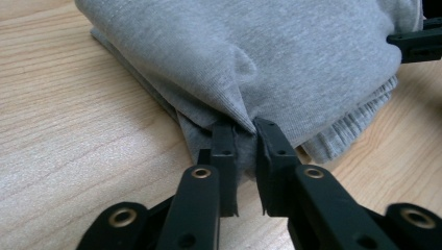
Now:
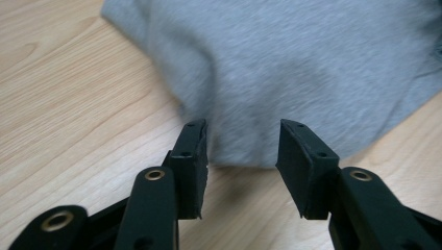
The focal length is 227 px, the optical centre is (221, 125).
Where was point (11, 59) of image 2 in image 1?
out of view
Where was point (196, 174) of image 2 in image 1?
on the gripper
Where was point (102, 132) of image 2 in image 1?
[71, 177]
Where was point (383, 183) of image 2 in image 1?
on the gripper
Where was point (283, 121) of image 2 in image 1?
on the gripper
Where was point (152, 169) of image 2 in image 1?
on the gripper
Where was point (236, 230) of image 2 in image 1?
out of view
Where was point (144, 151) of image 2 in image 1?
hidden
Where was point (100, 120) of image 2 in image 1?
[69, 154]
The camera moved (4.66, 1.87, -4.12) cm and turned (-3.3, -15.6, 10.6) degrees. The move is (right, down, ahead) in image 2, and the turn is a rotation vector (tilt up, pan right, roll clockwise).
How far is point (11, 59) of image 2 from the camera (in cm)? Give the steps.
In image 1: out of view, so can't triangulate
Depth ≈ 16.9 cm
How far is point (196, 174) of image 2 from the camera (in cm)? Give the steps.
In image 1: it moves with the camera, so can't triangulate
Depth ≈ 7.4 cm
